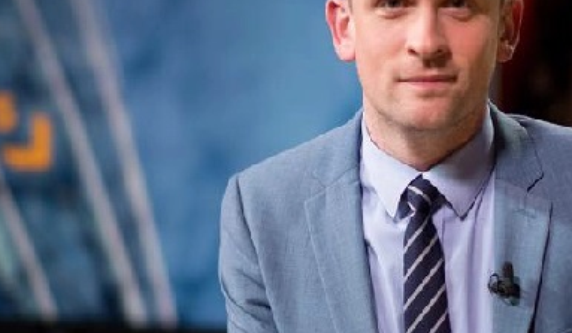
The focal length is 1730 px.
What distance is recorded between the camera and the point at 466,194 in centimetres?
182

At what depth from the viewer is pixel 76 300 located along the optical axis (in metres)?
3.69

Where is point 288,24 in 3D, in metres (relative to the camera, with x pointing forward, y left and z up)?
(3.55, -0.01, 0.29)

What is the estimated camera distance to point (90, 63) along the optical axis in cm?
367

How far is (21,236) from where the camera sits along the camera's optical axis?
3.72m

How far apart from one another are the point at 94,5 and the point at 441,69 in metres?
2.05

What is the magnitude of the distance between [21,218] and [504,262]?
2.09 m

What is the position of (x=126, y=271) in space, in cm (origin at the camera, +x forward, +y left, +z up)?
(365, 34, -22)

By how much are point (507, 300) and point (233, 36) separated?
188 cm

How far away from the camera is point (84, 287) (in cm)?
369

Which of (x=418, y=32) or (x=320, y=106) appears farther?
(x=320, y=106)

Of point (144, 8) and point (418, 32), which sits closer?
point (418, 32)

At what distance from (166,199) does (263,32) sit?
40cm

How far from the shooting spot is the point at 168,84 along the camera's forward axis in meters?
3.62

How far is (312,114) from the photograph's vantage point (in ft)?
11.6

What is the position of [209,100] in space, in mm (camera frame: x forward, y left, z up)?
(3595, 158, 136)

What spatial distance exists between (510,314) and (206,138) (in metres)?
1.89

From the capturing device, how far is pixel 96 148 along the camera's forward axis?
366cm

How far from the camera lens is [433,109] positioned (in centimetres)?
171

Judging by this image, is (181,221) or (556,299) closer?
(556,299)

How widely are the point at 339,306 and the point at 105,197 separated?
1.90 m
